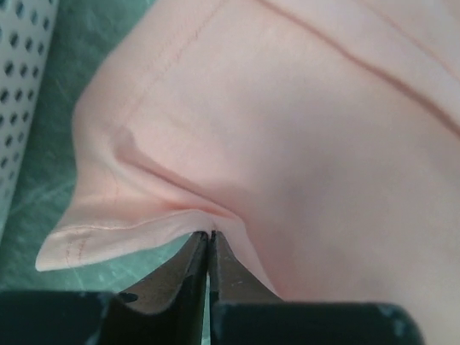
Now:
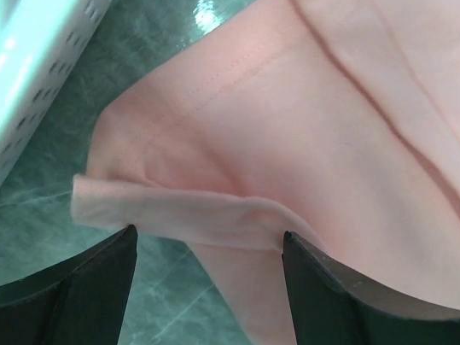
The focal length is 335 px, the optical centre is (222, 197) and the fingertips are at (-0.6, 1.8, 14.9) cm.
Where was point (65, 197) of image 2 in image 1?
[69, 188]
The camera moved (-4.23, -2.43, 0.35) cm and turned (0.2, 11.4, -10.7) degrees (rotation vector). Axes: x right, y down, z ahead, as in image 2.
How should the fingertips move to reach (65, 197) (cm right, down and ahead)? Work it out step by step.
Match in image 1: (69, 188)
Lens distortion: small
With the camera's turn undone = (69, 188) rotated by (-0.2, -11.4, 10.7) degrees = (-15, 150)
Shift in x = -15 − 65 = -80 px
Pixels from centre = -15 − 222 = -237 px
Depth = (focal length × move right − pixels from centre × move ahead) ÷ shift = (335 × (-4.23) − (-237) × 0.35) ÷ (-80) = (-1417.05 − (-82.95)) ÷ (-80) = -1334.1 ÷ (-80) = 16.7 cm
Right of the camera = (x − centre x) × depth ÷ focal length = (65 − 222) × 16.7 ÷ 335 = -7.8 cm
Down from the camera = (y − centre y) × depth ÷ focal length = (197 − 197) × 16.7 ÷ 335 = 0.0 cm
From the fingertips = (right, down, depth) − fingertips = (-7.8, 0.0, 16.7) − (-0.6, 1.8, 14.9) = (-7.2, -1.8, 1.8) cm
Between the fingers? no
